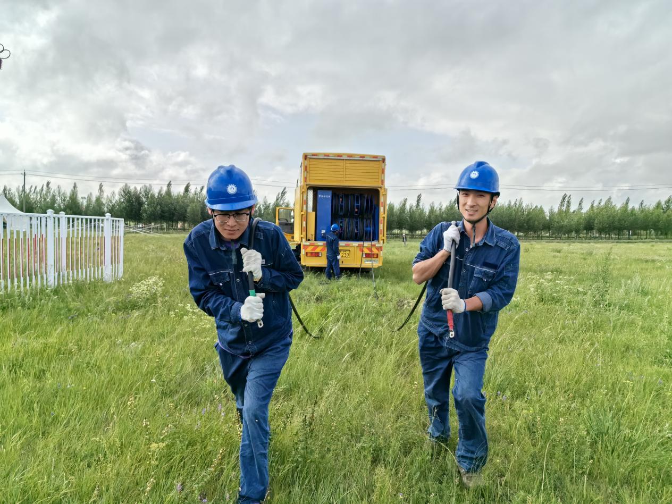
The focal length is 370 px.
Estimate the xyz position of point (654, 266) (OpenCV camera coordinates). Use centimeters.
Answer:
(1193, 55, 1389)

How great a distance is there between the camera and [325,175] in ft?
34.6

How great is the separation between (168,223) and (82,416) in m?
64.6

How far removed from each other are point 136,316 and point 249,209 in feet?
13.1

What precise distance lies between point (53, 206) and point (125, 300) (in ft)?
220

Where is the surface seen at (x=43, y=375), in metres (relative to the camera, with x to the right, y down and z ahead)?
(-2.72, 1.15, 3.45)

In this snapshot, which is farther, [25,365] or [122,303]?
[122,303]

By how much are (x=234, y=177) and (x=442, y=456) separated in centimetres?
238

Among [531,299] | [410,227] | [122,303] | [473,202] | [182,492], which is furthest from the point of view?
[410,227]

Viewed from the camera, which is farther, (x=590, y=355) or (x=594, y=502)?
(x=590, y=355)

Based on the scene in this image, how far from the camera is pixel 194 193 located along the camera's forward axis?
64.8 m

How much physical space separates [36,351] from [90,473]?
238 centimetres

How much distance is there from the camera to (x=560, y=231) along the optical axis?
71.4 metres

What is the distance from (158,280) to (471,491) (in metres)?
7.04

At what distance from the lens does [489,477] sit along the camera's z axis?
7.93 feet

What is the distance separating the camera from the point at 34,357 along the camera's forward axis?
3.76 m

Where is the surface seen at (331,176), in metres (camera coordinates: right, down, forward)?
(-0.13, -2.14, 10.52)

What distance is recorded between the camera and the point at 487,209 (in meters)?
2.53

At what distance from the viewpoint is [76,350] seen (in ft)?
13.1

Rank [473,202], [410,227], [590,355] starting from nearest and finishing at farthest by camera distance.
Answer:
1. [473,202]
2. [590,355]
3. [410,227]

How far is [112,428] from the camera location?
8.88 ft

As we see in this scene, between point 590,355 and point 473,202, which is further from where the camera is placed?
point 590,355

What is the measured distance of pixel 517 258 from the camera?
8.23 ft
